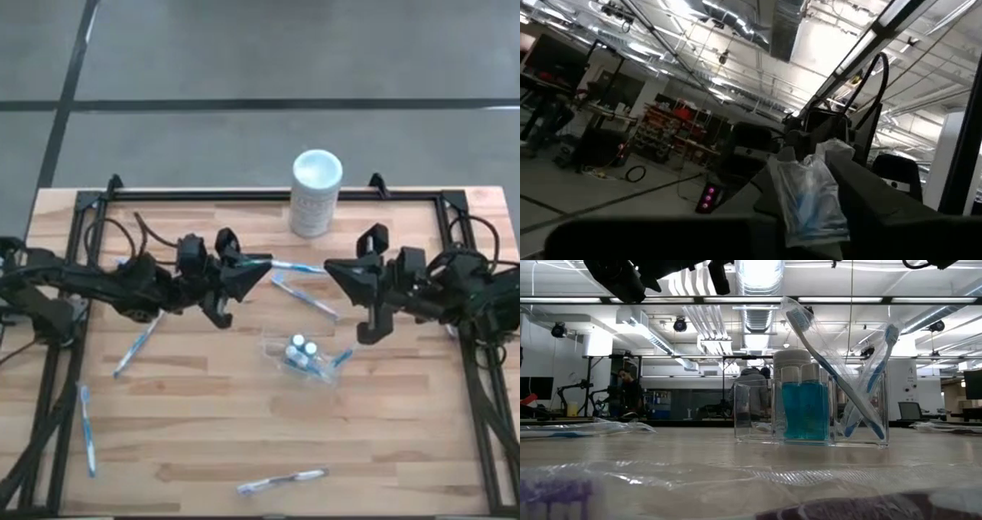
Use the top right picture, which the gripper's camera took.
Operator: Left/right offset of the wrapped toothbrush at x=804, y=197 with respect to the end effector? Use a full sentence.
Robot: With respect to the gripper tips, the lateral displacement of the wrapped toothbrush at x=804, y=197 is 0.5 cm left.
